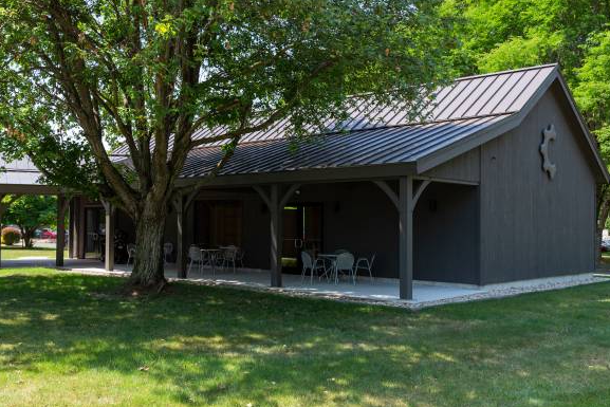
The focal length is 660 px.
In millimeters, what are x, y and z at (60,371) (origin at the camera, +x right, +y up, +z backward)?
(-2422, -1667, -6437)

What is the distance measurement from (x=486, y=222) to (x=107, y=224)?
967cm

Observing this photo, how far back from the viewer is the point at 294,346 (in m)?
7.89

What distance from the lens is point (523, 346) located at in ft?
26.6

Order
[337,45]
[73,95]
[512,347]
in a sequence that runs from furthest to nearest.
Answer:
[73,95] → [337,45] → [512,347]

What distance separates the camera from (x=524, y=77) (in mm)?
15570

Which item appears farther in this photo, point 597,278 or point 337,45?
point 597,278

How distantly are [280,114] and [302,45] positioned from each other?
1953mm

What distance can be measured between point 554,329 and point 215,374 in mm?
5190

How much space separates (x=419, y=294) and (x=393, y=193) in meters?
2.19

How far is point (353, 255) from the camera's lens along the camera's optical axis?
15.9 meters

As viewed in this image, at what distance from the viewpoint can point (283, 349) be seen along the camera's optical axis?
7.71m

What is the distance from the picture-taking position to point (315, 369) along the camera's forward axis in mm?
6744

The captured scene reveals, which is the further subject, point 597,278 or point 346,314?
point 597,278

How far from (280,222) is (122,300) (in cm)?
379

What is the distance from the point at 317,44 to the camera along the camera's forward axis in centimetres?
1006

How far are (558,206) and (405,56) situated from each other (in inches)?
331

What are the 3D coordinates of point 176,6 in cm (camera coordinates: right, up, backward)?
(-188, 286, -934)

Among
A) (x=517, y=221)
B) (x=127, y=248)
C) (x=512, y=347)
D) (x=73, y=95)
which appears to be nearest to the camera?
(x=512, y=347)

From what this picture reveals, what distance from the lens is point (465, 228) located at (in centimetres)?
1409

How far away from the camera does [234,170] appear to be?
1462 centimetres

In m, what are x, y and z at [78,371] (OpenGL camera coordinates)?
(-2.25, -1.67, -6.45)

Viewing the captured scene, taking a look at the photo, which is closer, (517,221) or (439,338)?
(439,338)
